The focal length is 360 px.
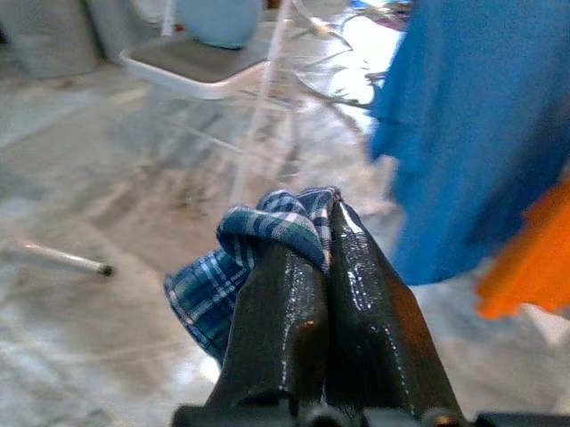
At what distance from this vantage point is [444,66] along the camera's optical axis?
44.1cm

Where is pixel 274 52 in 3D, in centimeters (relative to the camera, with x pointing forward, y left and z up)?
(94.9, 2.8, 41.5)

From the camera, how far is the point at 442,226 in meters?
0.608

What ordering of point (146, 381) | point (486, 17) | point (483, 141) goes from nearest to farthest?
point (486, 17), point (483, 141), point (146, 381)

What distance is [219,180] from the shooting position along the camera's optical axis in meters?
1.189

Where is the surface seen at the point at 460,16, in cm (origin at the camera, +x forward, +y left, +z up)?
(41.2, -20.1, 22.1)

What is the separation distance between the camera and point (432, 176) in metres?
0.542

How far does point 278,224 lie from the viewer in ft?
0.232

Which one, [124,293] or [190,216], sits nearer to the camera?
[124,293]

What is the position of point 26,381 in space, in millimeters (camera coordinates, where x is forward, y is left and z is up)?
(793, 569, -378)

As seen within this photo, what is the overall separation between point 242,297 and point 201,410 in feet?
0.067

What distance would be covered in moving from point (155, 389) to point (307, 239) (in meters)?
0.860

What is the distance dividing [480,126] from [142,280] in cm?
83.3

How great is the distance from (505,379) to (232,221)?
96.9cm

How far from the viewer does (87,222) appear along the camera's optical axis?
106.4cm

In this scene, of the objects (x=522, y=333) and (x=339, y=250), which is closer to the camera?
(x=339, y=250)

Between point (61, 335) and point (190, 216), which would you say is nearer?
point (61, 335)

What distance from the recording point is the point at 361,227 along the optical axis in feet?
0.258

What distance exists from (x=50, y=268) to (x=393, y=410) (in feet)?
3.650

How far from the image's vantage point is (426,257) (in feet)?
2.185

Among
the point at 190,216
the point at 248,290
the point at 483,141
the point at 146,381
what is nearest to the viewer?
the point at 248,290

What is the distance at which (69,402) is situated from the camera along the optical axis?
2.523ft

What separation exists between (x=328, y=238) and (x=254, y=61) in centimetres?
95.2
